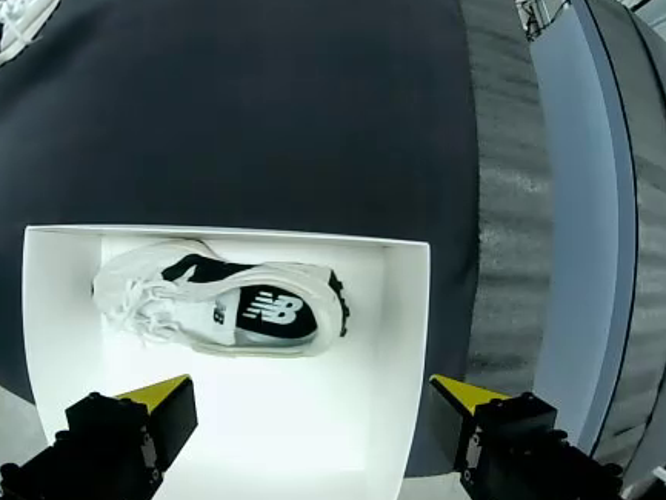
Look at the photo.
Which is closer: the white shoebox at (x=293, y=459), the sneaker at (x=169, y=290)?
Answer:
the sneaker
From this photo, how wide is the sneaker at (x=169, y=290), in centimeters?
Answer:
about 9.0cm
